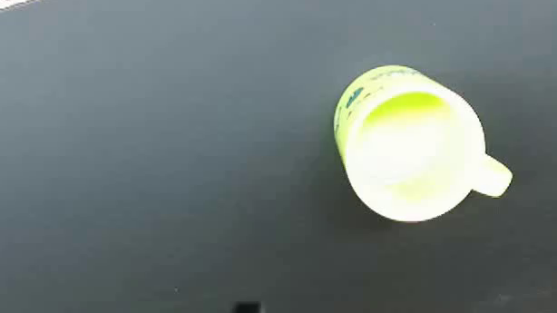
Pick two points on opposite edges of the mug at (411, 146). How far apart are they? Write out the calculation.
Physical size ≈ 8.6 cm
Edges: (350, 183), (472, 110)
Size in the image = √((472 - 350)² + (183 - 110)²) = 142 px
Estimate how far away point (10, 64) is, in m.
0.46
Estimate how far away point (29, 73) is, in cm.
46.3
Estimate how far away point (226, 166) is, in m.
0.50
